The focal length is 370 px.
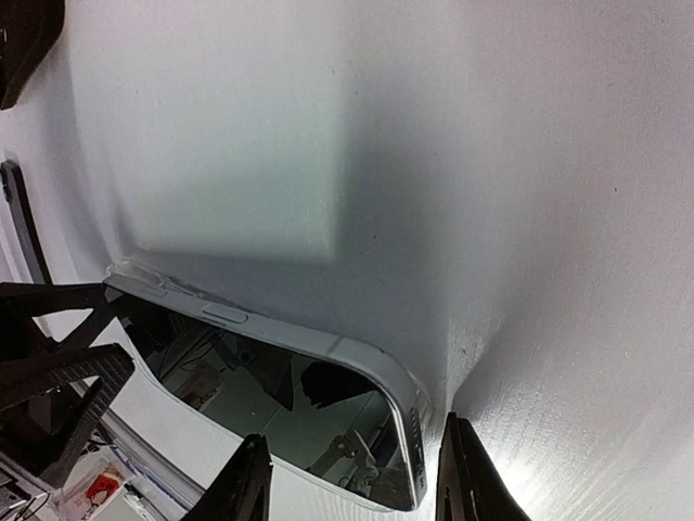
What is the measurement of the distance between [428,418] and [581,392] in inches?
1.77

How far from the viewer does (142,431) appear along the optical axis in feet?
1.041

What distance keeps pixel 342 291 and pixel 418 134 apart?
4.5cm

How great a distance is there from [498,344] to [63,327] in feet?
1.387

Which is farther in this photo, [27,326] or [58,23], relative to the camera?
[27,326]

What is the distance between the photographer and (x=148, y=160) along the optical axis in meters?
0.119

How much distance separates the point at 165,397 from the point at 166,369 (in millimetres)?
96

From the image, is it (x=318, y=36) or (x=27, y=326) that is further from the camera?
(x=27, y=326)

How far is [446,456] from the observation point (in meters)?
0.080

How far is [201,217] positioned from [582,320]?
11.1cm

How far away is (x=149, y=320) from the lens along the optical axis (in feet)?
0.432

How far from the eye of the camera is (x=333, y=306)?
0.101 m

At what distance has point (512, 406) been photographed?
8.4cm

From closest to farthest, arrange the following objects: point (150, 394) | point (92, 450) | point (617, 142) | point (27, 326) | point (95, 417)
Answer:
point (617, 142)
point (95, 417)
point (27, 326)
point (150, 394)
point (92, 450)

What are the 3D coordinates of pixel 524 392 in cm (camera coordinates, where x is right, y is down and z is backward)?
(4.6, 3.2, -8.1)

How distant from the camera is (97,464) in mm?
645

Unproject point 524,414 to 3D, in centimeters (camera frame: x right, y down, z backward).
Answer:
(4.8, 4.0, -8.3)

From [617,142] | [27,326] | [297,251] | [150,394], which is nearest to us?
[617,142]

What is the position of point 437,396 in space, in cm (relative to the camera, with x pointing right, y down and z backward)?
(2.7, 3.7, -9.6)

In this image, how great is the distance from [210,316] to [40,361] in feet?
0.273

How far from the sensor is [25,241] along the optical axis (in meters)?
0.268

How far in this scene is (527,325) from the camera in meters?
0.074

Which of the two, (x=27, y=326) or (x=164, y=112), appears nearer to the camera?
(x=164, y=112)
